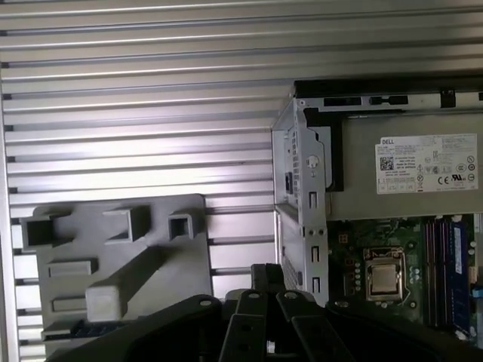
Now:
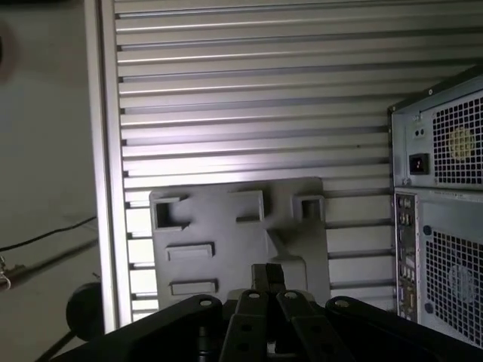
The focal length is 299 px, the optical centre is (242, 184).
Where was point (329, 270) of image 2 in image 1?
[213, 286]
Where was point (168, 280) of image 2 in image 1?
[49, 297]
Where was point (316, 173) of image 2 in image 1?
[199, 190]
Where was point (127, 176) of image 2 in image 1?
[13, 192]
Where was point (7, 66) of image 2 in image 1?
out of view
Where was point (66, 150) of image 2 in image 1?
hidden
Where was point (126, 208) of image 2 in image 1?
[11, 224]
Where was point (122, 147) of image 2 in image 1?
[7, 164]
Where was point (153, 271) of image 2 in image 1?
[37, 287]
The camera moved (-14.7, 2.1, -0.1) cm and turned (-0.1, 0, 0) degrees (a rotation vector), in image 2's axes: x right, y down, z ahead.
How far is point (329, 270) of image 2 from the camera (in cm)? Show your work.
Same point in image 1: (213, 286)
Lens distortion: small
Corrected for the turn = (213, 286) rotated by (0.1, 0, 0) degrees = (213, 285)
Disparity in x = 213 − 329 = -116 px
Pixels from centre = 213 − 242 = -29 px
Depth = (focal length × move right − pixels from centre × move ahead) ÷ disparity = (299 × (-14.7) − (-29) × (-0.1)) ÷ (-116) = (-4395.3 − 2.9) ÷ (-116) = -4398.2 ÷ (-116) = 37.9 cm
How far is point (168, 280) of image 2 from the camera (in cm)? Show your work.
Same point in image 1: (49, 297)
Lens distortion: small
Corrected for the turn = (49, 297) rotated by (0.1, 0, 0) degrees = (49, 296)
Disparity in x = 49 − 168 = -119 px
Pixels from centre = 49 − 242 = -193 px
Depth = (focal length × move right − pixels from centre × move ahead) ÷ disparity = (299 × (-14.7) − (-193) × (-0.1)) ÷ (-119) = (-4395.3 − 19.3) ÷ (-119) = -4414.6 ÷ (-119) = 37.1 cm
